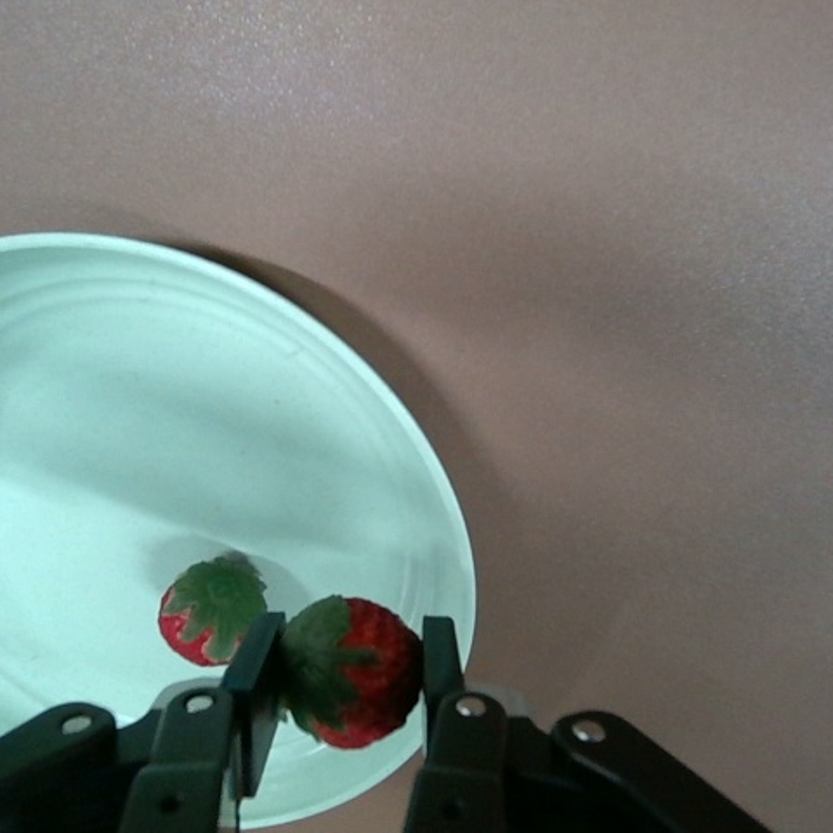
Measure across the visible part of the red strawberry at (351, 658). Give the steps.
True span ≈ 3.0 cm
Edge pixels: (351, 599), (351, 747)
Span in the image = 747 - 599 = 148 px
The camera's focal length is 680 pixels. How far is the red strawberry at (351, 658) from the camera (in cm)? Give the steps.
Depth = focal length × true span / span in the image = 680 × 3.0 / 148 = 13.8 cm
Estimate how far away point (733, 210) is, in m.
0.164
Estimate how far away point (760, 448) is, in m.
0.186
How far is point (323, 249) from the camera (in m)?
0.177
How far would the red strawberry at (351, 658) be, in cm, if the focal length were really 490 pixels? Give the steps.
Depth = focal length × true span / span in the image = 490 × 3.0 / 148 = 9.9 cm
